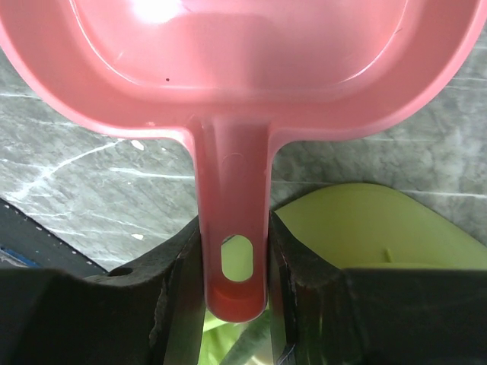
Is the handle's width bigger than 1.2 centimeters?
A: Yes
B: No
A
Please tell me the depth of the pink dustpan as seen from the camera.
A: 12 centimeters
B: 21 centimeters
A
